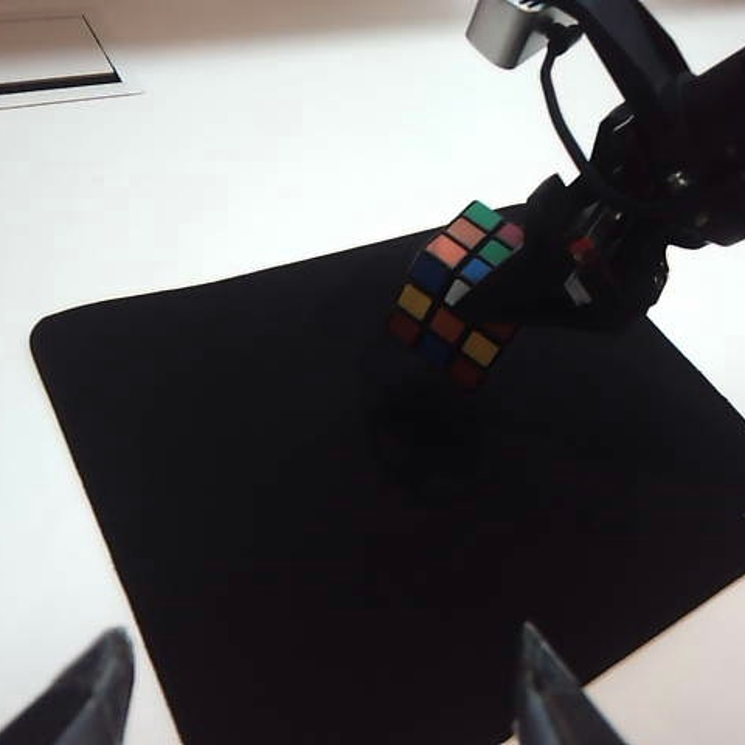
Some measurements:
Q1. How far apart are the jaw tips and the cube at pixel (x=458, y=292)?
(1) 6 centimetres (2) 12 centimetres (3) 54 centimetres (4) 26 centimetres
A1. 4

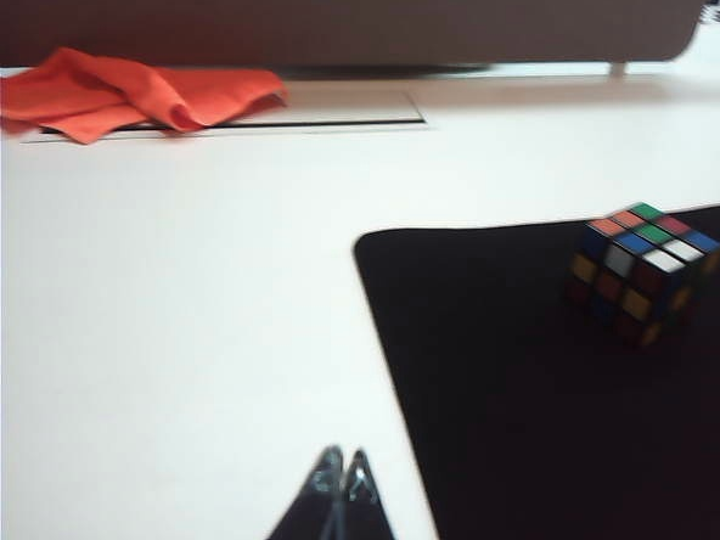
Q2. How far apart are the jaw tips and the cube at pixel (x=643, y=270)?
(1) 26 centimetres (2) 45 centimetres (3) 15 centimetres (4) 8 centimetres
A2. 1

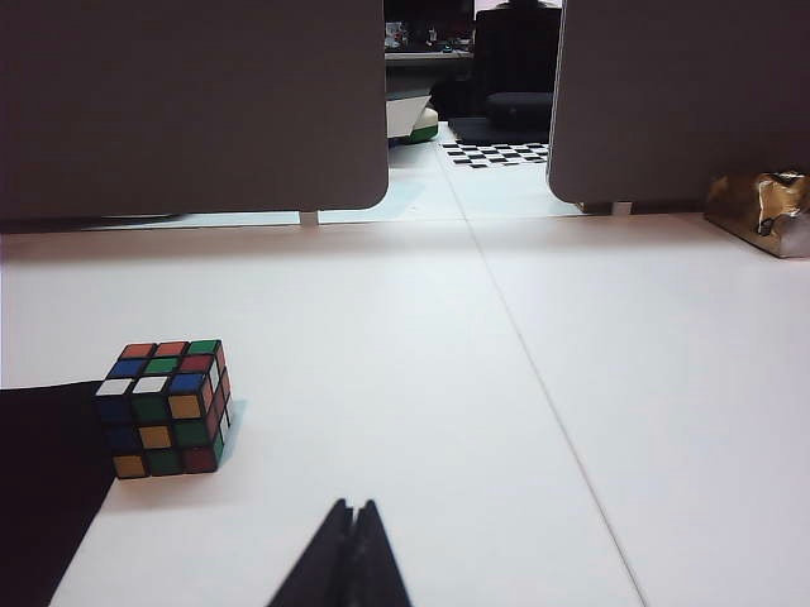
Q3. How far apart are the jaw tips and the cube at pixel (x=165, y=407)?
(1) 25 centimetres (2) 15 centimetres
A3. 1

